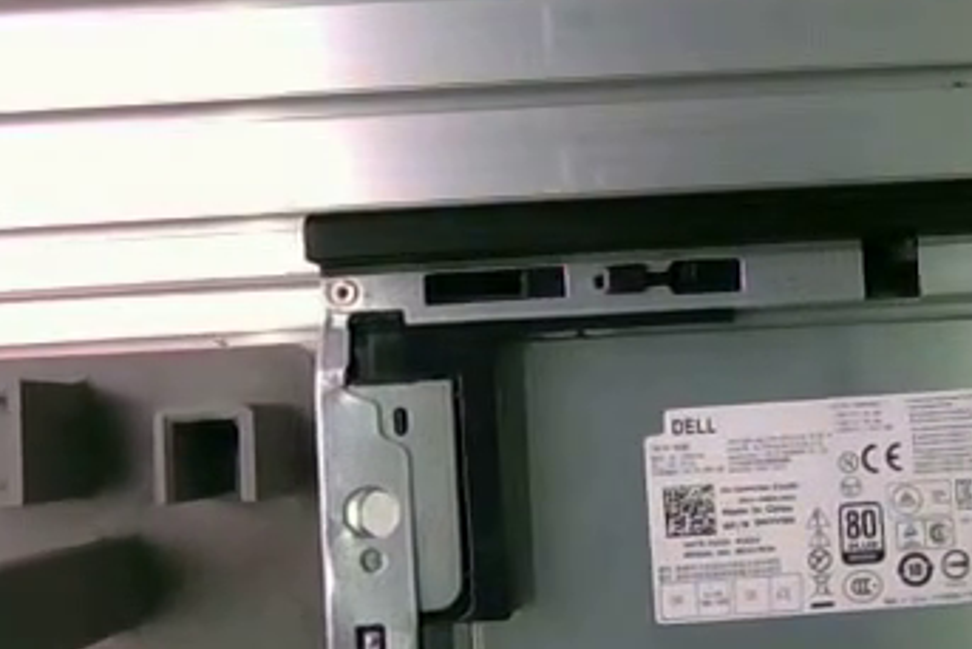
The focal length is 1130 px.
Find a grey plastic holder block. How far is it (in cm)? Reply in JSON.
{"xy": [52, 449], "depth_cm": 34.8}
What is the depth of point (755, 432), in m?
0.223
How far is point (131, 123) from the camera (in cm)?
38.0
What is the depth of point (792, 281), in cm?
21.5
